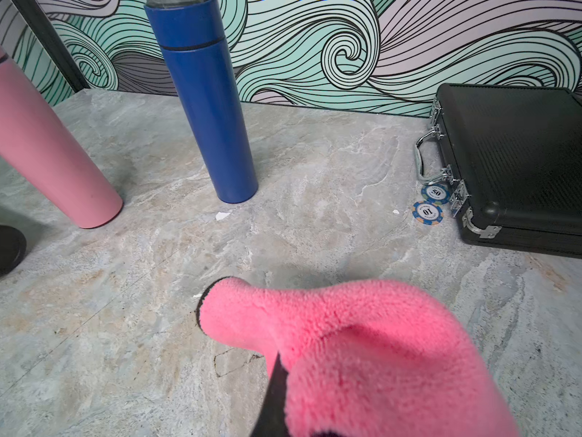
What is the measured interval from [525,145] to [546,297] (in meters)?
0.183

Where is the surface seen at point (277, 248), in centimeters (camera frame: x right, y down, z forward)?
(-1.6, 3.6, 31.9)

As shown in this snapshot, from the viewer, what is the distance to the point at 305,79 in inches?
21.59

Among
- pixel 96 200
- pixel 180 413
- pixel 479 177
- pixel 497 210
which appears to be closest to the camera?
pixel 180 413

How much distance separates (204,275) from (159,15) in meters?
0.246

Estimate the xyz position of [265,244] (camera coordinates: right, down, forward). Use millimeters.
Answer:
(-32, 32, 324)

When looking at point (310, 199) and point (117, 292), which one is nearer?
point (117, 292)

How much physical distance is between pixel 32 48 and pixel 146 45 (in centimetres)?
28.1

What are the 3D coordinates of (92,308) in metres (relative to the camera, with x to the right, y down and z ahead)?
(-0.225, 0.096, 0.286)

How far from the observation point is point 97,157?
47.3cm

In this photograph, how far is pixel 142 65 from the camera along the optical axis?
63.2 cm

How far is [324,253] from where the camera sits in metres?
0.309

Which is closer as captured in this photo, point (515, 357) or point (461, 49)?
point (515, 357)

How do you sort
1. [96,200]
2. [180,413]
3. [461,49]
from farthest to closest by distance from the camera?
[461,49] → [96,200] → [180,413]

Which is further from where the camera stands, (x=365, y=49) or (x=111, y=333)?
(x=365, y=49)

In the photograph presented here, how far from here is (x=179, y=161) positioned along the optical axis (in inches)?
17.65

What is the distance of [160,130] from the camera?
0.521 meters

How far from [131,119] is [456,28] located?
669mm

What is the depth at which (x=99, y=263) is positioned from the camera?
32.3 cm

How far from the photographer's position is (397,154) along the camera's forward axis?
1.390 ft

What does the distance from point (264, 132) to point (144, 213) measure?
0.257 meters

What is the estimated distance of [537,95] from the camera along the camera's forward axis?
1.274ft

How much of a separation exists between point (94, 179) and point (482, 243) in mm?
497
